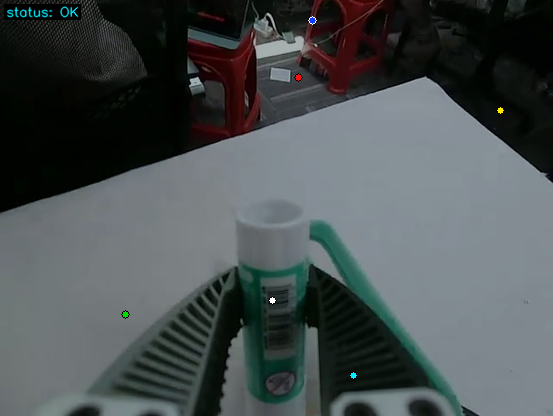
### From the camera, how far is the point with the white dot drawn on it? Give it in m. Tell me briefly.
Around 0.11 m.

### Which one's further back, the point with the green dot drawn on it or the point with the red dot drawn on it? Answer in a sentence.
It would be the point with the red dot drawn on it.

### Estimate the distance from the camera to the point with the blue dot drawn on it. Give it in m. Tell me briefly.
Estimated at 2.00 m.

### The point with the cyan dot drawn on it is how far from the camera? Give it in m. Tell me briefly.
0.08 m or so.

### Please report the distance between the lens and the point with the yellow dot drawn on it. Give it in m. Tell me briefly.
Depth: 2.06 m.

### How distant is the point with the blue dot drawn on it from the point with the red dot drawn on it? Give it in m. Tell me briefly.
My estimate is 0.29 m.

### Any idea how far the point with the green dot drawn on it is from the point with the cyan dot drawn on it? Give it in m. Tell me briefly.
Around 0.37 m, point to point.

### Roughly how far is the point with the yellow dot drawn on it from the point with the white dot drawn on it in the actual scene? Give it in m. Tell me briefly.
About 2.33 m, straight-line.

